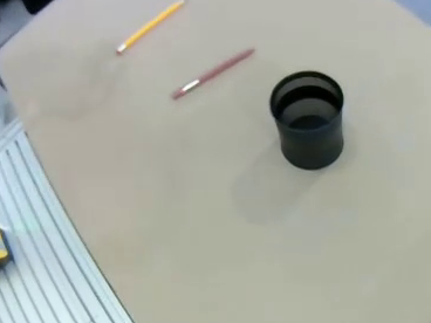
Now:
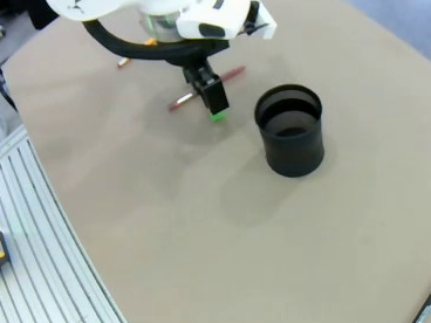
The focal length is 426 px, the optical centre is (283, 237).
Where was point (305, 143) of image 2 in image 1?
[324, 135]
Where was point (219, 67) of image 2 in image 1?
[226, 50]
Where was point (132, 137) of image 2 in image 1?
[136, 128]
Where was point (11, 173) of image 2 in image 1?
[9, 168]
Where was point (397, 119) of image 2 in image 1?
[418, 105]
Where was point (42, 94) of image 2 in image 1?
[38, 84]
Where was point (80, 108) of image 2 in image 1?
[78, 98]
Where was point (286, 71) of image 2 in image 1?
[298, 54]
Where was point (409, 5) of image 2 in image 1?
out of view
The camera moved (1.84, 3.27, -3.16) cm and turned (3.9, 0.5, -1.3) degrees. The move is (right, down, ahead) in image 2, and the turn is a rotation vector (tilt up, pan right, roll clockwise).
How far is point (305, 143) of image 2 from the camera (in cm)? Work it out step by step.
In image 1: (324, 135)
Lens distortion: small
Without the rotation = (324, 135) rotated by (-3.9, -0.5, 1.3) degrees = (322, 166)
Disparity in y = 166 − 143 = 23 px
Pixels from centre = 166 − 237 = -71 px
Depth = (focal length × move down − pixels from centre × move ahead) ÷ disparity = (426 × 3.27 − (-71) × (-3.16)) ÷ 23 = (1393.02 − 224.36) ÷ 23 = 1168.66 ÷ 23 = 50.8 cm
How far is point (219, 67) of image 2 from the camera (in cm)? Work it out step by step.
In image 1: (226, 50)
Lens distortion: too large to triangulate
Depth by eye ≈ 66.3 cm
